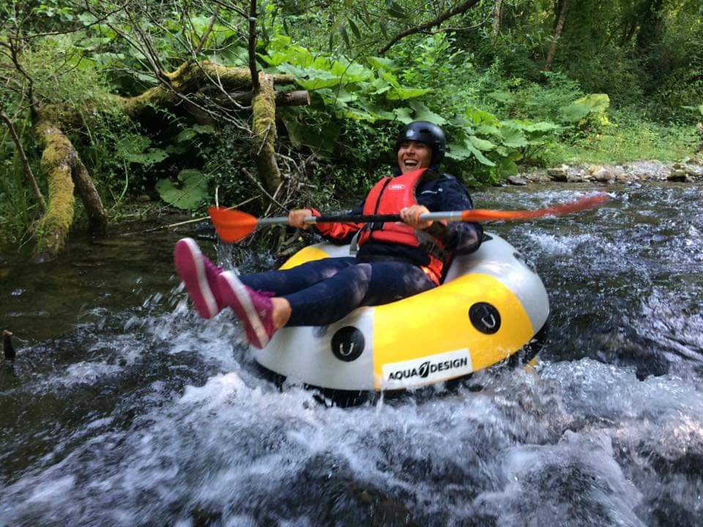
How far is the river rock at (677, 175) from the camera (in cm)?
802.3
